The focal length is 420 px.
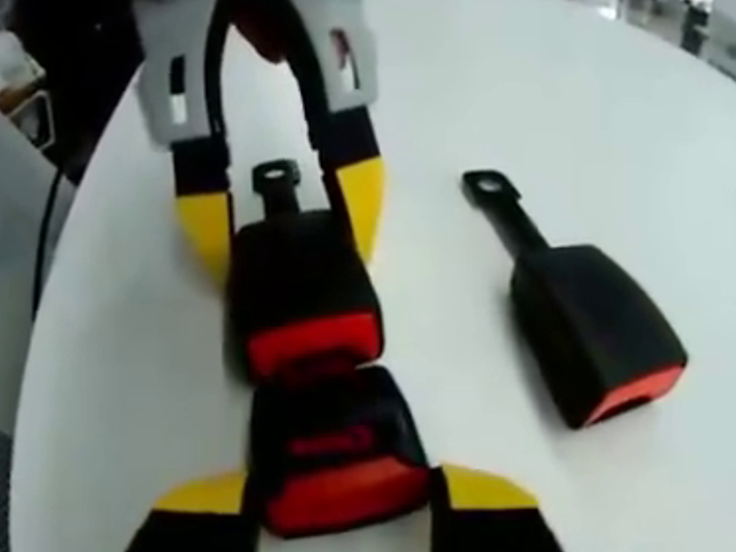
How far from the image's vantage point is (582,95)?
35.5cm

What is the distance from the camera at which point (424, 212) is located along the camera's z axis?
0.705 ft

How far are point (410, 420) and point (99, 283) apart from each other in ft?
0.547

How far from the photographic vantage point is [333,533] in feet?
0.342

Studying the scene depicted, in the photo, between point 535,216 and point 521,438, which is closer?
point 521,438

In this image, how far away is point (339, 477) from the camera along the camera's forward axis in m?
0.101

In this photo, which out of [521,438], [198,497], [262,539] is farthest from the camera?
[521,438]

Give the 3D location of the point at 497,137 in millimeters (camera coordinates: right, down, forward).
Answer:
(93, -98, 276)

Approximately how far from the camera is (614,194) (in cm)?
23.2

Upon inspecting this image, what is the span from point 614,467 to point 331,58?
0.609 ft

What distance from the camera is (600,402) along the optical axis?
11.3 cm

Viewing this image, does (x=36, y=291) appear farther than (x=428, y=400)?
Yes

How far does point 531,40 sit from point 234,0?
1.711ft

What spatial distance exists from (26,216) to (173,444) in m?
0.200

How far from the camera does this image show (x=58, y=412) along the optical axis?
0.428ft

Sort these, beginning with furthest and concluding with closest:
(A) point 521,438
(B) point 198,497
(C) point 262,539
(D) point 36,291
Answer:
(D) point 36,291
(A) point 521,438
(C) point 262,539
(B) point 198,497

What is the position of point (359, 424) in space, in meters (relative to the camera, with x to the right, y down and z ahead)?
(-0.002, 0.042, 0.113)

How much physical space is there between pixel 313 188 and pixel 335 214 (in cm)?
5.9

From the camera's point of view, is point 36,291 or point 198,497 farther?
point 36,291

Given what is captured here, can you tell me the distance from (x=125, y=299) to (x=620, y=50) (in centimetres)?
78.8

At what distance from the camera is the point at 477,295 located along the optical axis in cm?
17.5

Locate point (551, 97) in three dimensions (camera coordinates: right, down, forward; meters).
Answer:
(0.175, -0.168, 0.342)

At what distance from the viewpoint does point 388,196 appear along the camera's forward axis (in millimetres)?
224
